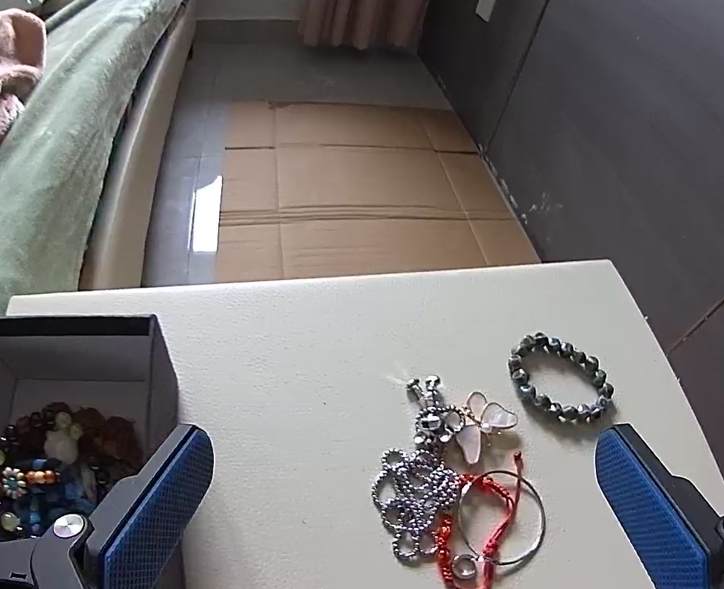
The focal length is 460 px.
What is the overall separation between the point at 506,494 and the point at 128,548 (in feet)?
0.632

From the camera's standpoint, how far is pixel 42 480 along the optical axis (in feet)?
0.486

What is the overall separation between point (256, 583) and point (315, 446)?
0.246 ft

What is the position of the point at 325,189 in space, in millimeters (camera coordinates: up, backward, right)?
(236, -1020, -84)

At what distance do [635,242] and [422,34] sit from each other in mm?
1251

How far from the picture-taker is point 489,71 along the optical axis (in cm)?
112.0

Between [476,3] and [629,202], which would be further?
[476,3]

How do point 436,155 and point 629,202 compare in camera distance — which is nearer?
point 629,202

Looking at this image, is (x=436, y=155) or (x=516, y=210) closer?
(x=516, y=210)

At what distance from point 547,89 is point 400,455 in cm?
94.5

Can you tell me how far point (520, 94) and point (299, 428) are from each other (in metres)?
1.038

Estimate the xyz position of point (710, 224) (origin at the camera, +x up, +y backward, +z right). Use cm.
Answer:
(10.6, -53.4, 51.6)

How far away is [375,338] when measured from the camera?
263mm

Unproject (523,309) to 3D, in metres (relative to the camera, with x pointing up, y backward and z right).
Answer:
(-0.010, -0.291, 0.107)

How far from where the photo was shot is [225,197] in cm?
95.9

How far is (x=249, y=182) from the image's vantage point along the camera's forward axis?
3.284 feet

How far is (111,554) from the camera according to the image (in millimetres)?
60

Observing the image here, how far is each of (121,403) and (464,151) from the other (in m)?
1.169

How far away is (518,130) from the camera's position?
1026 mm

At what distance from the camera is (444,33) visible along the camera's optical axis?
1355 mm

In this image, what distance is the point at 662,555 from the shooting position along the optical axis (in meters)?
0.062

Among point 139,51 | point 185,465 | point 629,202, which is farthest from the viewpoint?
point 629,202

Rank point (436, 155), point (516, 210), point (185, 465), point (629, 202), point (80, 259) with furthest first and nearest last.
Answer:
1. point (436, 155)
2. point (516, 210)
3. point (629, 202)
4. point (80, 259)
5. point (185, 465)
